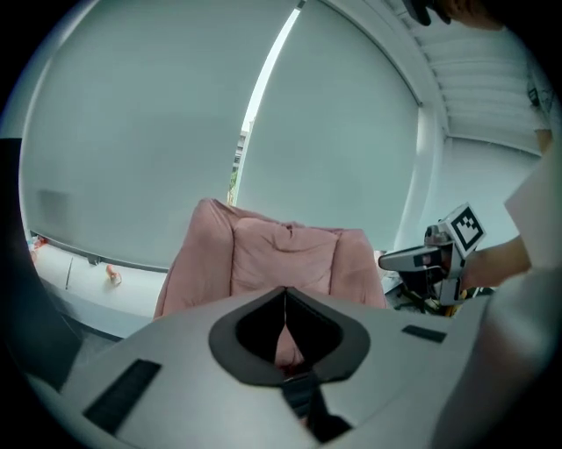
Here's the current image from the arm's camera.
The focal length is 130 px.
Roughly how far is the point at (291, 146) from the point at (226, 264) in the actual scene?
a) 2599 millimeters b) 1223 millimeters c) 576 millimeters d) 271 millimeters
c

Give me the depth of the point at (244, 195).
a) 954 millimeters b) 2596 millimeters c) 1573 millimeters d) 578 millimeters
d

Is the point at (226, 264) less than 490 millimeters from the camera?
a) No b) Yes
b

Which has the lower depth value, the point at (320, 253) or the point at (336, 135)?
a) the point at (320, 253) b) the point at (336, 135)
a

